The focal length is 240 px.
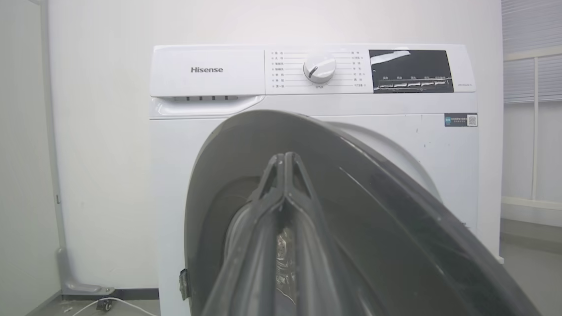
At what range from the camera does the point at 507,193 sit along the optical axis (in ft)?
4.808

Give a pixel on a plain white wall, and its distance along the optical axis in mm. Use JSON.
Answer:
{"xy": [99, 122], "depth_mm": 976}

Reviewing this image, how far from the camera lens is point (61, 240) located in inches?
40.83

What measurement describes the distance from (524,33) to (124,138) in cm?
232.3

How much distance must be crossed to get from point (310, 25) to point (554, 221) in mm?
1808

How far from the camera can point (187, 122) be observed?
0.424 m

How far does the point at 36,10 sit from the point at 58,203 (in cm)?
75.5

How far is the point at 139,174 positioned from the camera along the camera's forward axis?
1011 millimetres

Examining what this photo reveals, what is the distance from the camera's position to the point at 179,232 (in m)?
0.437

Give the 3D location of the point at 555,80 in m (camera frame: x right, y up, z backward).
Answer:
(1.650, 0.462, -1.302)

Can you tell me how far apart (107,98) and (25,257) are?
25.49 inches

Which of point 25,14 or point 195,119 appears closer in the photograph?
point 195,119

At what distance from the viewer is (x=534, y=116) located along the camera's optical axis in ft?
4.521

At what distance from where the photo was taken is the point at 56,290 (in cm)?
102.1

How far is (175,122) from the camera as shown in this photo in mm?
424

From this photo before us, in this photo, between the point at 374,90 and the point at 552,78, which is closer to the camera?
the point at 374,90

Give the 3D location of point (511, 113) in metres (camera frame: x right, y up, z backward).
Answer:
(1.419, 0.273, -1.396)

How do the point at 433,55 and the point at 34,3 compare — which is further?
the point at 34,3
